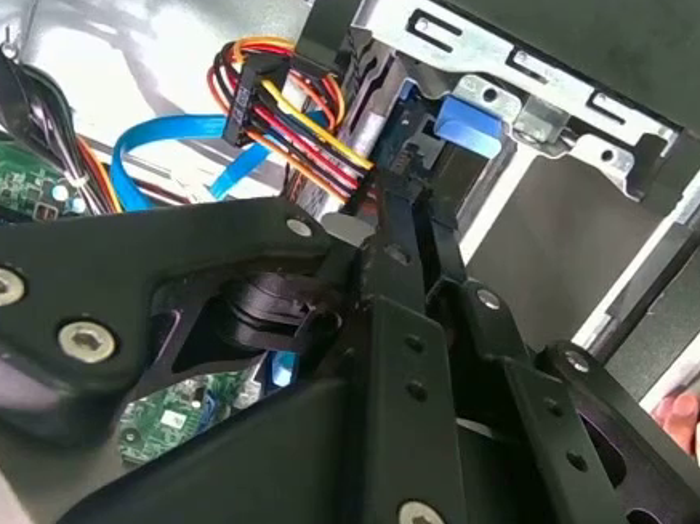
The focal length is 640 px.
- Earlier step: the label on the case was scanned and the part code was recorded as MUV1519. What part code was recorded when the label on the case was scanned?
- MUV1519
- Need the object at x=474, y=128's length. In centimeters, please. Answer in JSON.
- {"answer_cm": 1.7}
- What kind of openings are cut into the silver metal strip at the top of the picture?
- Elongated slots
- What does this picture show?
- It shows a black gripper working among the cables and metal parts inside an open electronics case.
- How much is the width of the object at x=474, y=128? In centimeters, please. Answer in JSON.
- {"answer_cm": 1.0}
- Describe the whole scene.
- A black robotic gripper reaches into an open metal case that looks like the inside of a computer. Coloured wires, a flat blue cable and green circuit boards are visible around it, along with a silver metal frame holding a blue piece. Part of a person's hand shows at the right edge.
